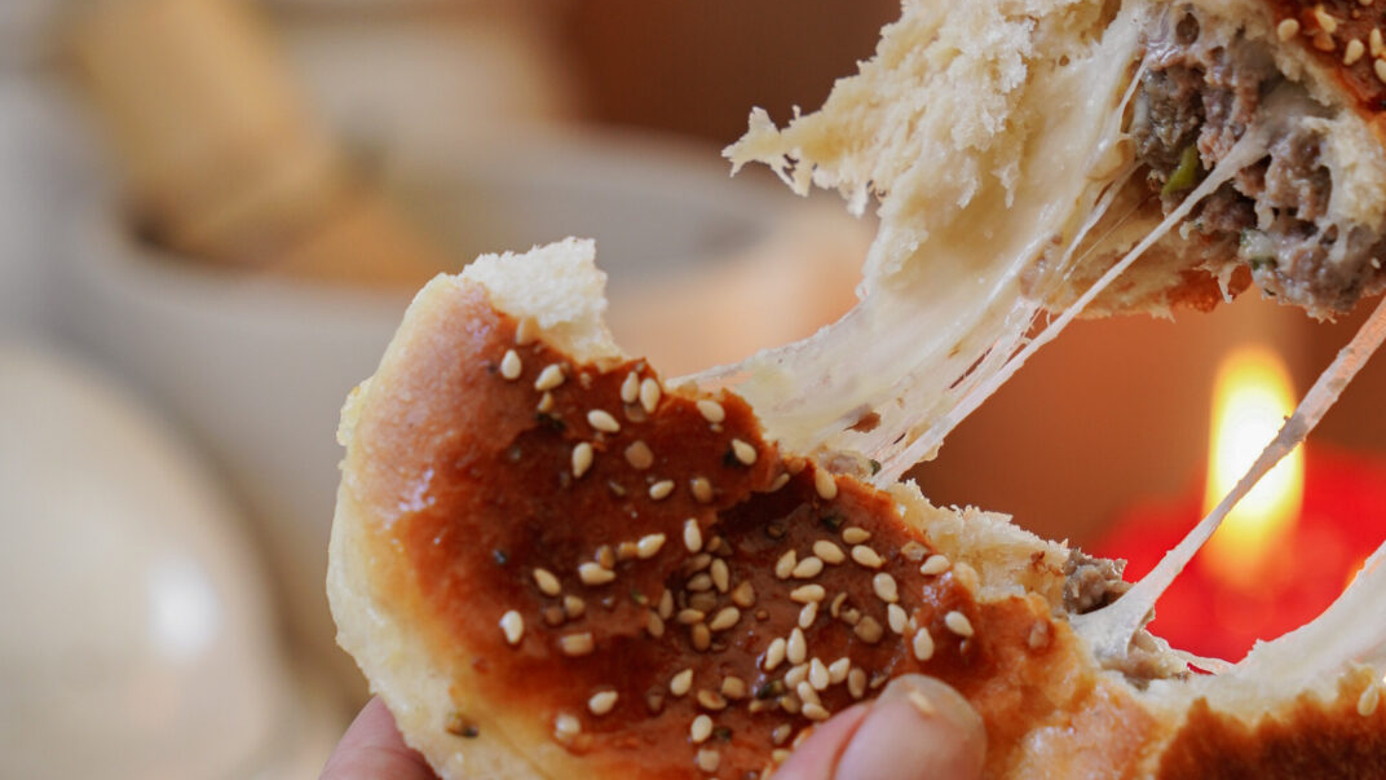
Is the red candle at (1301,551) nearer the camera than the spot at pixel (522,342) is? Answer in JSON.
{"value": false}
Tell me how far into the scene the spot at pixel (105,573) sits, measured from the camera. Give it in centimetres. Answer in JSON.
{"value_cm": 68.8}
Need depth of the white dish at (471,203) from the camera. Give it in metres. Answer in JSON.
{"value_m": 0.828}
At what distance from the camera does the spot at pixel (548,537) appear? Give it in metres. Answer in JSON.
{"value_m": 0.516}
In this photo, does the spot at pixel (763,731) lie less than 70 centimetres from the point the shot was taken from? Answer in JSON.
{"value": true}
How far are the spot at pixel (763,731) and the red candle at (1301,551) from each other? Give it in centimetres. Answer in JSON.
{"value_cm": 24.8}
